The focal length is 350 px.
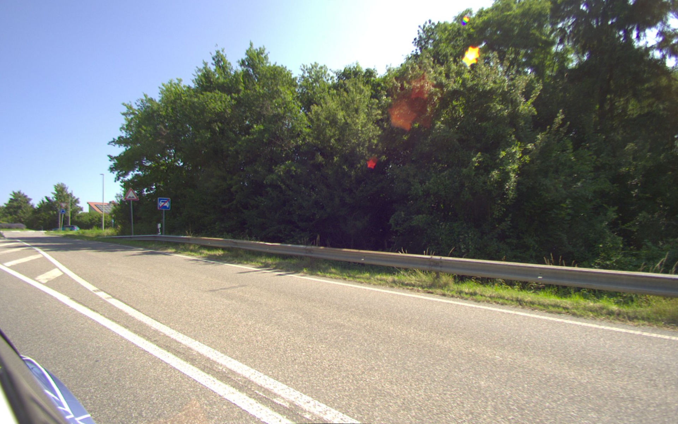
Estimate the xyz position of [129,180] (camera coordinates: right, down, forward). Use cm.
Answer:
(-1943, -286, 3353)

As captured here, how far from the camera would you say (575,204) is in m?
11.3

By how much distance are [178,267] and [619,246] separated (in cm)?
1357

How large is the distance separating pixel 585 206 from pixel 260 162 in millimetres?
16536

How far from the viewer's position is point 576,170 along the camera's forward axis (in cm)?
1273

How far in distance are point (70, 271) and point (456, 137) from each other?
40.8ft

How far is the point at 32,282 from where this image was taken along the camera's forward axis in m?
8.11

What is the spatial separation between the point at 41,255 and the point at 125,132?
21.5 metres

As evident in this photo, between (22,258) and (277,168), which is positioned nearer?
(22,258)

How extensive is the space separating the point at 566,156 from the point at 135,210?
1408 inches

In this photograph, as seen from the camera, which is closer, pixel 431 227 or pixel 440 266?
pixel 440 266

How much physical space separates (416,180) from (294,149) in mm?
8781

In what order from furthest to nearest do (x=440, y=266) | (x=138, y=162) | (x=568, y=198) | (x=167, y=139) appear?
(x=138, y=162) → (x=167, y=139) → (x=568, y=198) → (x=440, y=266)

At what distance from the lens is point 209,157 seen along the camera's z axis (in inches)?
891

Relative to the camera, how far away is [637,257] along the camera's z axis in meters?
10.1

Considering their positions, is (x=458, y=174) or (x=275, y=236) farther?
(x=275, y=236)

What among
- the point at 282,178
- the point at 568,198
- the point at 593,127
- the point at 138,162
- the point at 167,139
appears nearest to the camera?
the point at 568,198

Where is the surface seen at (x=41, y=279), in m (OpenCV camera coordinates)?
(-7.10, 1.63, 8.57)

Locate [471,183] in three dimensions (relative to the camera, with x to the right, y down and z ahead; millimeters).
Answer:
(4648, -906, 11895)

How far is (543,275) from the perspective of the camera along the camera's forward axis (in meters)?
6.23

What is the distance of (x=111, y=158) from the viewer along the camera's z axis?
29.9m

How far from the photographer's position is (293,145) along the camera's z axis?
19186 mm

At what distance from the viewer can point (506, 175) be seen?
1124 cm
